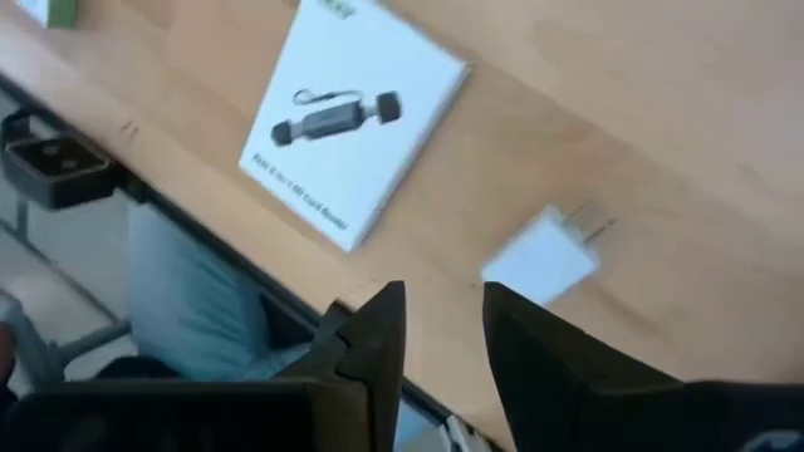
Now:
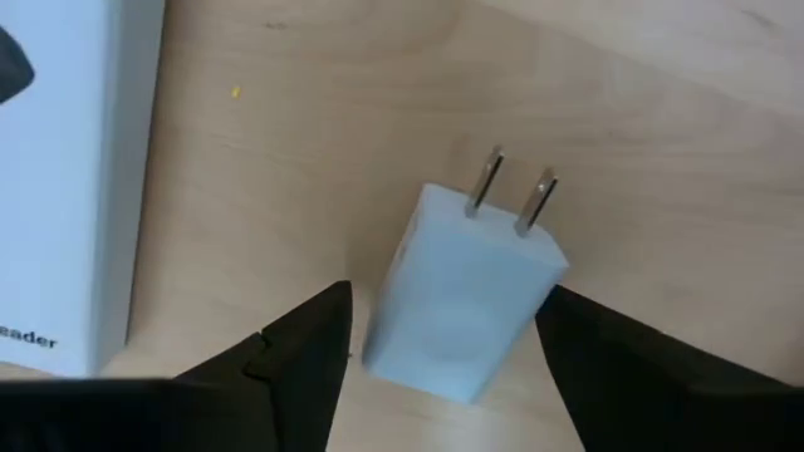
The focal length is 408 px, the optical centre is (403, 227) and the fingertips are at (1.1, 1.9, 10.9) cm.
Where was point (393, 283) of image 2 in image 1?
[508, 246]
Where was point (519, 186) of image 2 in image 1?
[594, 220]
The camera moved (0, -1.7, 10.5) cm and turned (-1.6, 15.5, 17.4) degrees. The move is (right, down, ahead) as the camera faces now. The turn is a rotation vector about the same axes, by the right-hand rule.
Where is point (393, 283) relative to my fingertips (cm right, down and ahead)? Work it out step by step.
Match in image 1: (508, 246)
Lens distortion: small
Corrected for the turn = (508, 246) rotated by (1.6, -15.5, -17.4) degrees = (396, 219)
Parallax in y = 219 - 283 = -64 px
Pixels from centre = 219 - 227 = -8 px
Depth = (focal length * move down - pixels from centre * move ahead) / parallax = (408 * (-1.7) - (-8) * 10.5) / (-64) = (-693.6 - (-84)) / (-64) = -609.6 / (-64) = 9.5 cm
Right of the camera = (x - centre x) * depth / focal length = (393 - 403) * 9.5 / 408 = -0.2 cm
Down from the camera = (y - centre y) * depth / focal length = (283 - 227) * 9.5 / 408 = 1.3 cm
Offset = (right, down, depth) - fingertips = (-0.2, 1.3, 9.5) - (1.1, 1.9, 10.9) = (-1.3, -0.6, -1.4) cm
If I closed now, would that point be between the fingertips? maybe
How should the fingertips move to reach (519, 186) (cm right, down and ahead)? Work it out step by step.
Match in image 1: (594, 220)
Lens distortion: small
Corrected for the turn = (594, 220) rotated by (1.6, -15.5, -17.4) degrees = (462, 173)
Parallax in x = 462 - 519 = -57 px
Pixels from centre = 462 - 403 = 59 px
Depth = (focal length * move right - pixels from centre * move ahead) / parallax = (408 * 0 - 59 * 10.5) / (-57) = (0 - 619.5) / (-57) = -619.5 / (-57) = 10.9 cm
Right of the camera = (x - centre x) * depth / focal length = (519 - 403) * 10.9 / 408 = 3.1 cm
Down from the camera = (y - centre y) * depth / focal length = (186 - 227) * 10.9 / 408 = -1.1 cm
Offset = (right, down, depth) - fingertips = (3.1, -1.1, 10.9) - (1.1, 1.9, 10.9) = (2.0, -3.0, 0.0) cm
If I closed now, would that point be between the fingertips? no
